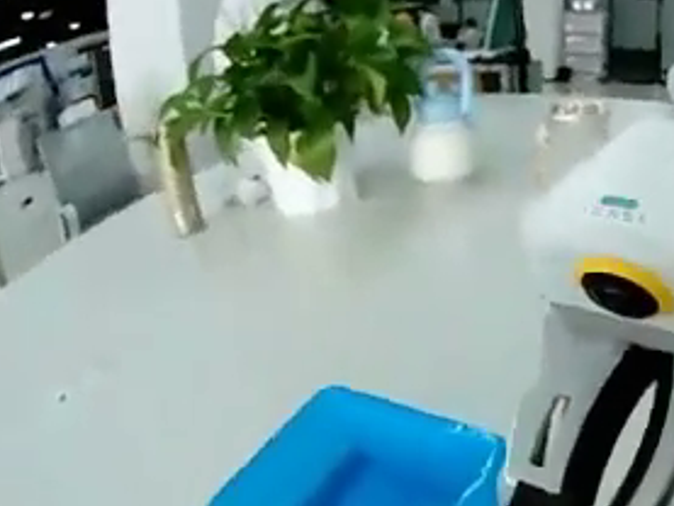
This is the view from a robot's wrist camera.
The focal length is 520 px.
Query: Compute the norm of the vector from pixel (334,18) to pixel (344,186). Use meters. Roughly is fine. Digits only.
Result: 0.25
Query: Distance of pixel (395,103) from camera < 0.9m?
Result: Yes.
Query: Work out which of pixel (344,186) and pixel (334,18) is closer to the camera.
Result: pixel (334,18)
